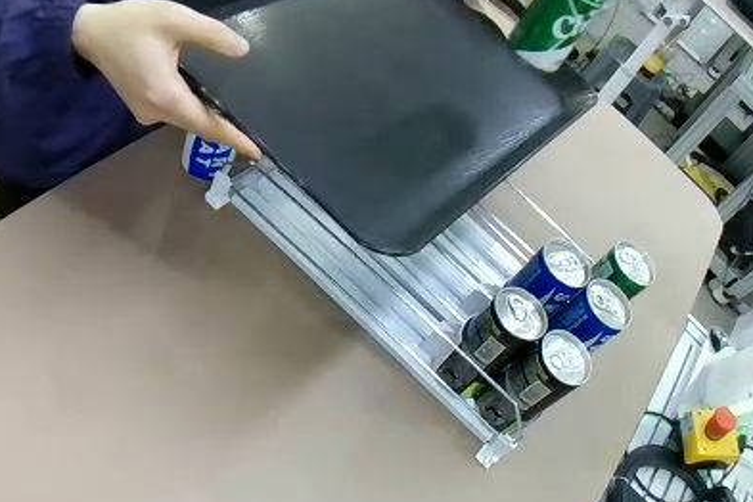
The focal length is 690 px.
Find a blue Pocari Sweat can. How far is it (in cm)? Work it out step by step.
Pixel: (552, 276)
Endpoints: (533, 255), (575, 297)
Apparent size = √((575 - 533)² + (297 - 255)²) = 59 px
True size ≈ 5.3 cm
Distance = focal length × true size / apparent size = 690 × 5.3 / 59 = 62.0 cm
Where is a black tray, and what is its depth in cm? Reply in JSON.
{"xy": [386, 94], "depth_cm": 55.9}
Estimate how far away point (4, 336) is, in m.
0.53
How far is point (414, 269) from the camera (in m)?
0.71
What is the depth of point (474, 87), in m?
0.61
